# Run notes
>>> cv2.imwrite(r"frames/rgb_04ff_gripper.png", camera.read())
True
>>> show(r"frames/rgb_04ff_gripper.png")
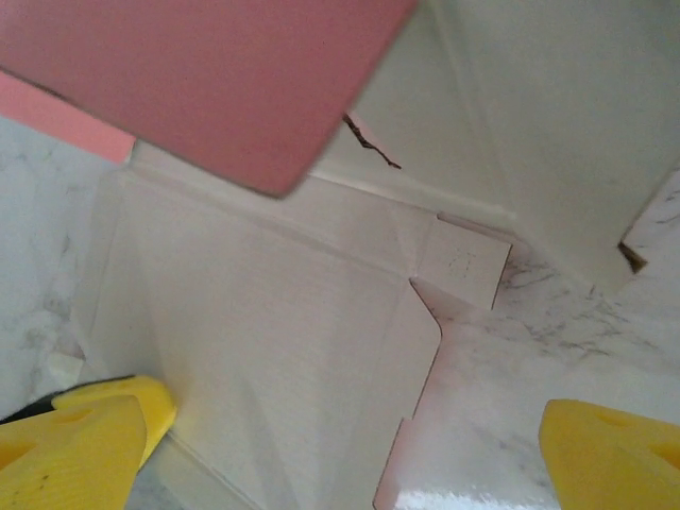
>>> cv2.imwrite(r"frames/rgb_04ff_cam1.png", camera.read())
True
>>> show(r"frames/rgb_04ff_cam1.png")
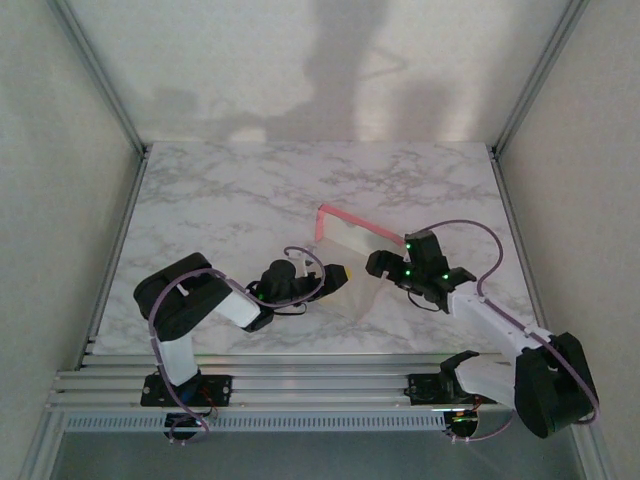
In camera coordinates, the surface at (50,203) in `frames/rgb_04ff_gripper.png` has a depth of 30 centimetres.
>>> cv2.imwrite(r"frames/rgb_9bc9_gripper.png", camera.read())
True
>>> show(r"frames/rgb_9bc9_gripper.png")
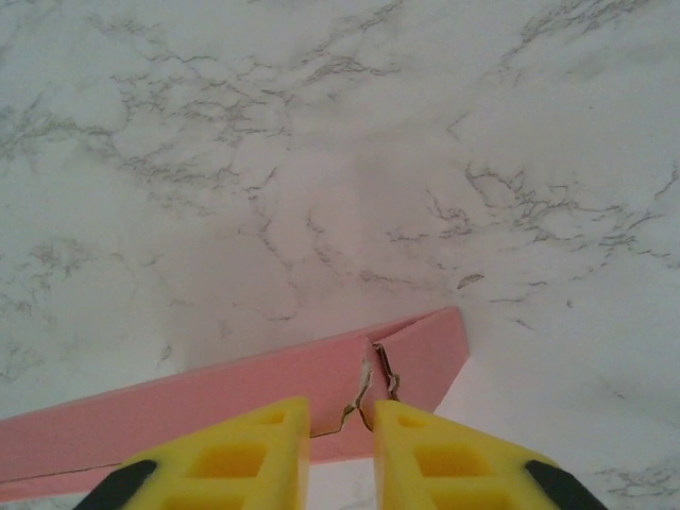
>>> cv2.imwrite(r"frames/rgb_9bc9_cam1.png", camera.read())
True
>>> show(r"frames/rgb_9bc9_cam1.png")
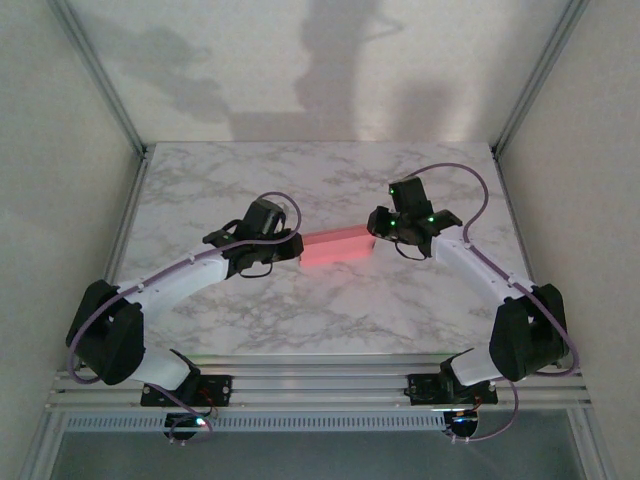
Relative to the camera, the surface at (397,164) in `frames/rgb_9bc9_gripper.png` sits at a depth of 25 centimetres.
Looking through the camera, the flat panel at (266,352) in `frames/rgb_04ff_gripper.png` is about 20 centimetres away.
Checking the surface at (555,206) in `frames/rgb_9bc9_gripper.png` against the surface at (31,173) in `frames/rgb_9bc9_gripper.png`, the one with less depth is the surface at (555,206) in `frames/rgb_9bc9_gripper.png`.
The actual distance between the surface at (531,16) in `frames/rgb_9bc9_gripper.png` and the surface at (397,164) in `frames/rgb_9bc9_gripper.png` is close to 11 centimetres.
